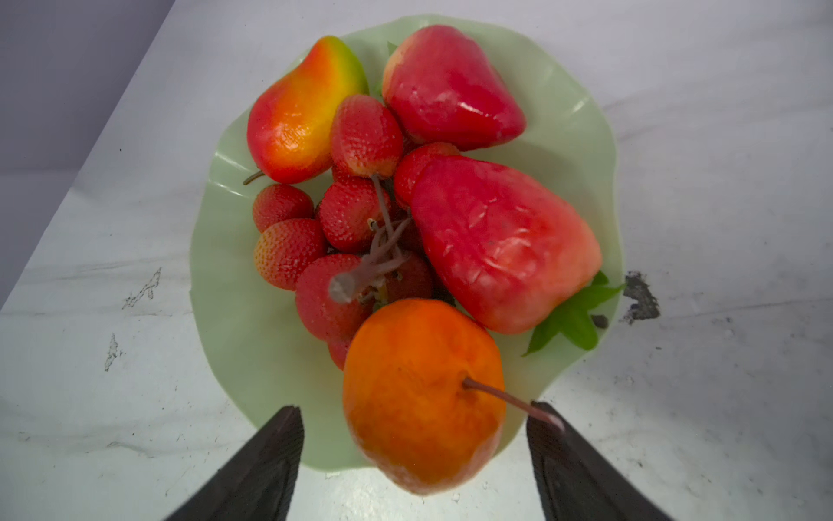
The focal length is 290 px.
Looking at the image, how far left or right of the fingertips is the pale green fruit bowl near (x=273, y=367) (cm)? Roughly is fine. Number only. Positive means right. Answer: -7
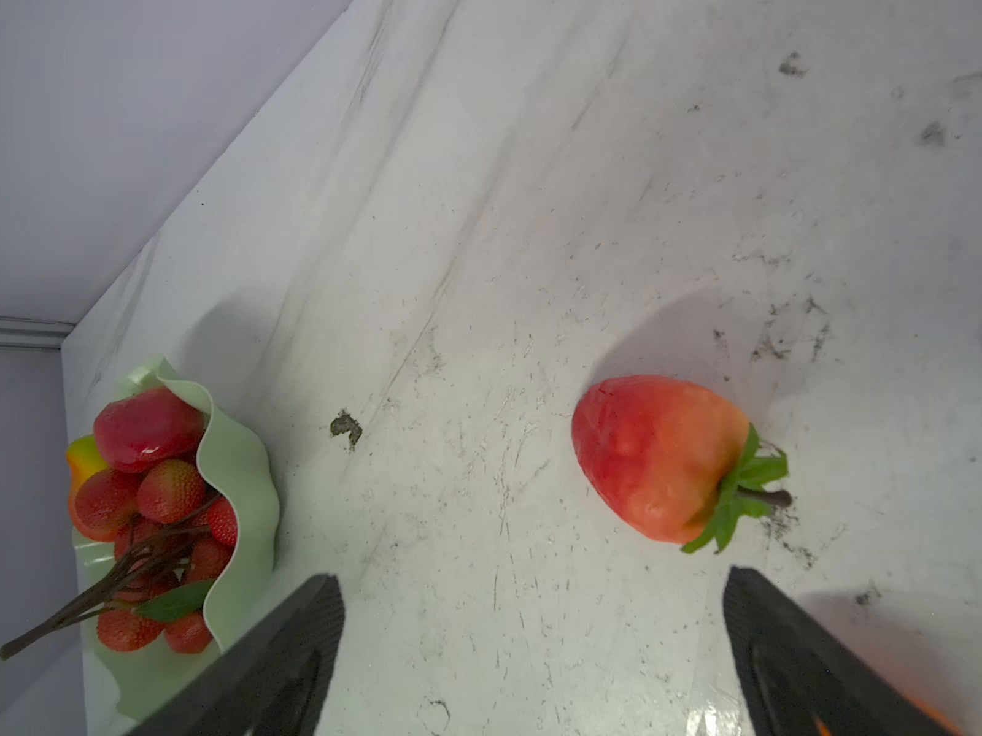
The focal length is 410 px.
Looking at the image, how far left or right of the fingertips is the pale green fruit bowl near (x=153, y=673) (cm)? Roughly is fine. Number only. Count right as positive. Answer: -26
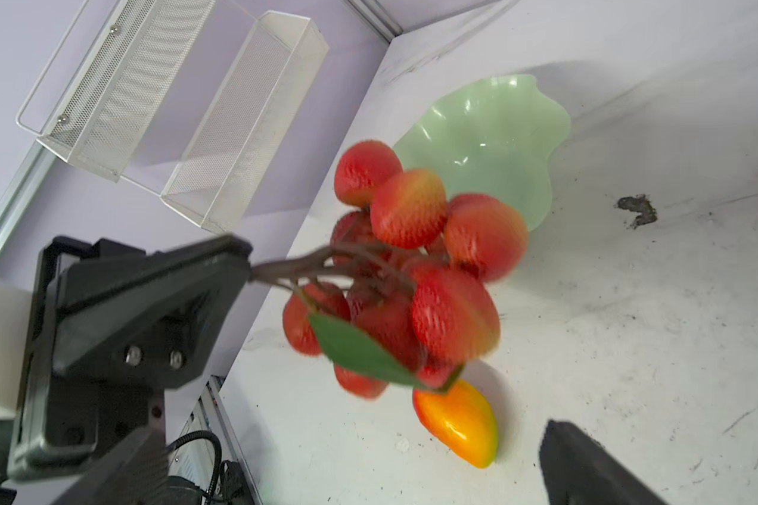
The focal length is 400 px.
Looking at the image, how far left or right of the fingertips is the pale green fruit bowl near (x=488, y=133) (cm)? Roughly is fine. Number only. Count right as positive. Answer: 16
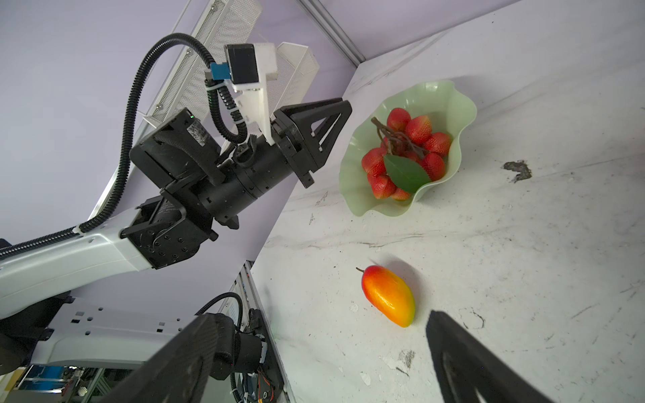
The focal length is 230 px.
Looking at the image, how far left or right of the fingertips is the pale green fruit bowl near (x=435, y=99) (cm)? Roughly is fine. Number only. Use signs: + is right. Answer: 18
